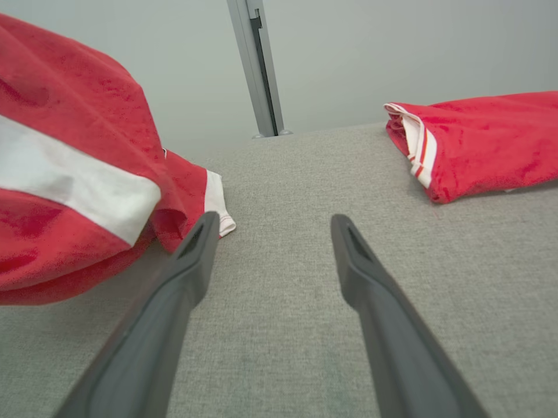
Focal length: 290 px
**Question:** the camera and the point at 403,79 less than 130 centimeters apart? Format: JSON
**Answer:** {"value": true}

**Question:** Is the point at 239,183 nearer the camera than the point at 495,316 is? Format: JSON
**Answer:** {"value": false}

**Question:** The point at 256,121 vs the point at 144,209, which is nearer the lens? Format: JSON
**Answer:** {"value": "point at 144,209"}

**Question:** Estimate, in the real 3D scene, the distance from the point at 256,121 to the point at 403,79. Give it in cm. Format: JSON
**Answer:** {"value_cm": 33.9}

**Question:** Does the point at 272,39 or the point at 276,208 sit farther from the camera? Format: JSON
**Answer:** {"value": "point at 272,39"}

